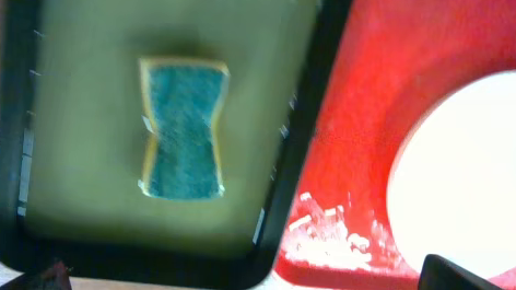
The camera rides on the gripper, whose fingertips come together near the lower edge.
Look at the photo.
Per the wrist feed, pointing the jaws at the sponge near (184, 82) needs a move up.
Per the wrist feed, pointing the jaws at the red tray near (466, 16) needs a move up.
To reach the red tray near (466, 16), the hand has to go right.
